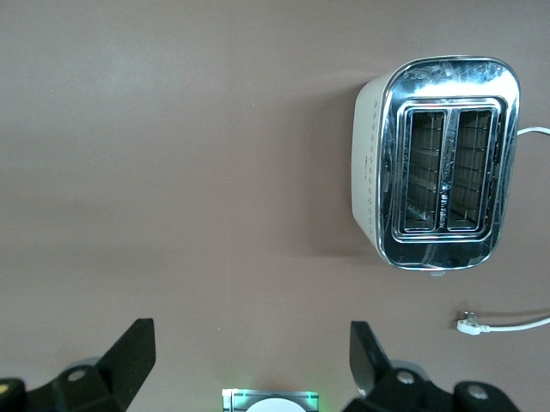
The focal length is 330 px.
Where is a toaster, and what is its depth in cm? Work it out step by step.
Location: (436, 120)
Endpoints: (427, 269), (439, 57)
Apparent size = sqrt((439 - 427)**2 + (269 - 57)**2) = 212 px
Physical size ~ 24.5 cm
Distance = focal length * physical size / apparent size = 330 * 24.5 / 212 = 38.1 cm
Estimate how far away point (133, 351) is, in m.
0.127
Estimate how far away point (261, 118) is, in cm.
54.3
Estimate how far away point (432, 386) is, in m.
0.107
